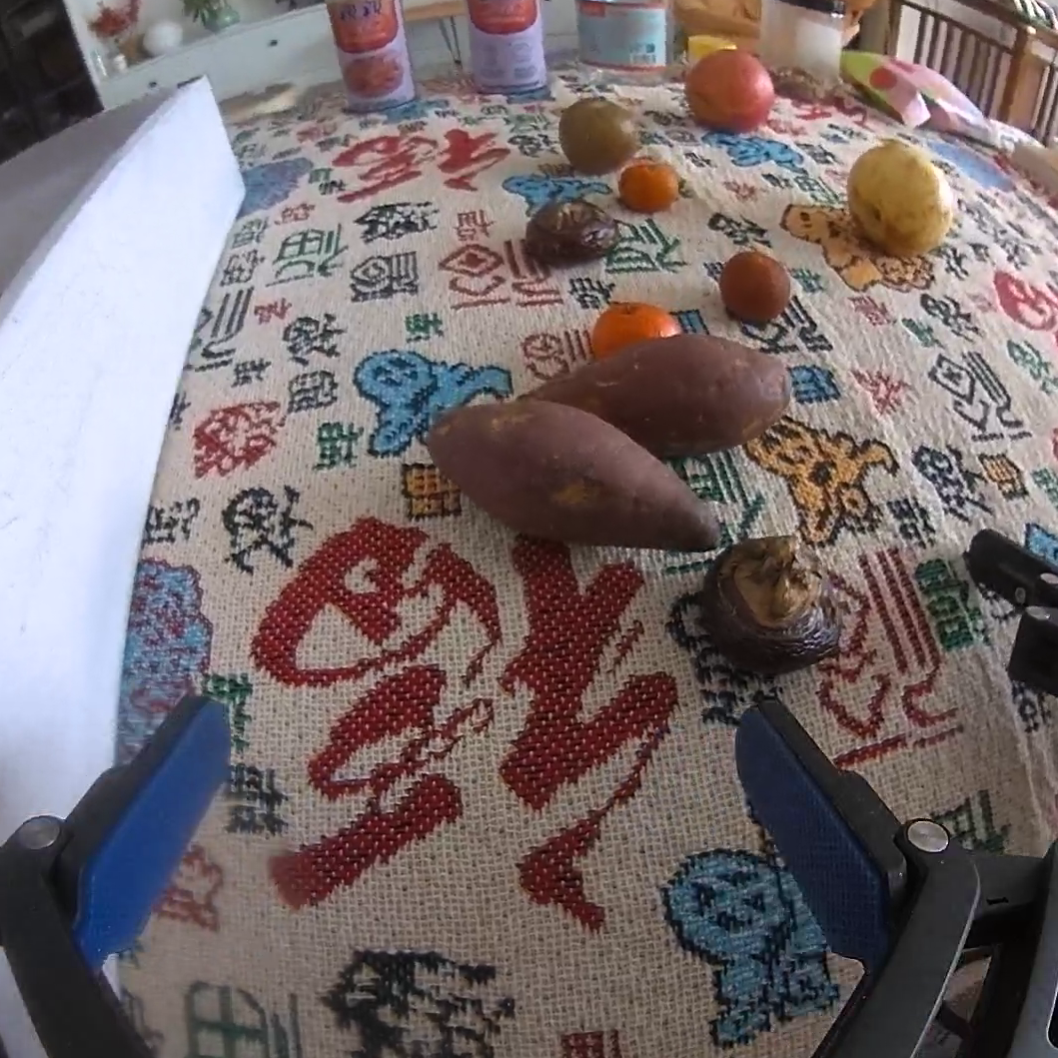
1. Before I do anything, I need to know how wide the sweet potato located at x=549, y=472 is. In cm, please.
Roughly 3.7cm.
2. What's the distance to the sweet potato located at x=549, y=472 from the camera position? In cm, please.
Estimated at 16.5cm.
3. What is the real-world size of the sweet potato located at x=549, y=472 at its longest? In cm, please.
7.6cm.
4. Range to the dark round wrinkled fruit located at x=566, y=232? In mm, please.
It's about 256mm away.
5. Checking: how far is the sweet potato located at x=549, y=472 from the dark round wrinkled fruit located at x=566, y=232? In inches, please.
Estimated: 5.9in.
